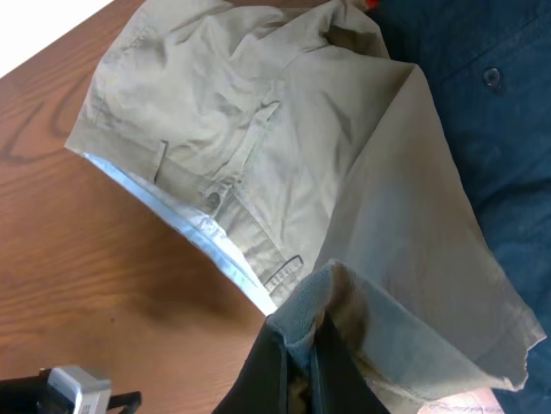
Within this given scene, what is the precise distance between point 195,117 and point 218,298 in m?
0.202

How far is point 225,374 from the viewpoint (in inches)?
16.95

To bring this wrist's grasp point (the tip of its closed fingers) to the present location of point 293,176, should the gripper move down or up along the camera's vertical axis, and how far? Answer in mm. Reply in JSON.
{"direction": "up", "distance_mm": 64}

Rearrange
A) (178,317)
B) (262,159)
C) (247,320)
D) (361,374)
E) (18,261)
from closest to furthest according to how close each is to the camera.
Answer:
1. (361,374)
2. (262,159)
3. (247,320)
4. (178,317)
5. (18,261)

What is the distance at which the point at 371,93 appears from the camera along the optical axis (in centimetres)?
30.1

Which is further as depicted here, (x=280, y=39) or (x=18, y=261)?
(x=18, y=261)

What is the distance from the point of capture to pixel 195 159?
1.341ft

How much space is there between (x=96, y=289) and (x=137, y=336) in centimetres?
8.1

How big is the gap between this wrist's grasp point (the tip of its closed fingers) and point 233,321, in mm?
348

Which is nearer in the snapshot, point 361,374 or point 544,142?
point 361,374

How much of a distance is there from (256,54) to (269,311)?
0.855 ft

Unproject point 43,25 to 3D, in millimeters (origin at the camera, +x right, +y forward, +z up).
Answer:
(-293, 483, 229)

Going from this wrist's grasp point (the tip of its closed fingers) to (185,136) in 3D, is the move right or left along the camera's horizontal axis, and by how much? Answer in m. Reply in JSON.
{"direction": "left", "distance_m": 0.102}

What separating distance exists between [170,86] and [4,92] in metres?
0.298

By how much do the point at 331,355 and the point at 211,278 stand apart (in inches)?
14.83

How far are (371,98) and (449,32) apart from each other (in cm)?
9.8

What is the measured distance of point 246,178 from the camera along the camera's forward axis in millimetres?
388

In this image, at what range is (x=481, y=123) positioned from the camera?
319 millimetres

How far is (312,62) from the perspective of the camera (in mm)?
321

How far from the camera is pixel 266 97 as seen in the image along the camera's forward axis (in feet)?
1.193

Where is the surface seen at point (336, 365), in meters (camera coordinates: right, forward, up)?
(0.011, 0.066, -0.028)

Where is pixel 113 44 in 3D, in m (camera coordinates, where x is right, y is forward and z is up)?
(-0.182, 0.425, 0.182)

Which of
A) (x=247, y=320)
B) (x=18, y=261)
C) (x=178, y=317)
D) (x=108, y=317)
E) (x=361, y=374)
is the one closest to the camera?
(x=361, y=374)

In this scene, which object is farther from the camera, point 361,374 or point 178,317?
point 178,317

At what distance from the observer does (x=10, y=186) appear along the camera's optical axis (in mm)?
531

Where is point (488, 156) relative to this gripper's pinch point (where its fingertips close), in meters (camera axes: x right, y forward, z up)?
(0.184, 0.225, 0.079)

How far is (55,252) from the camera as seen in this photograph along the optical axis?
0.508 m
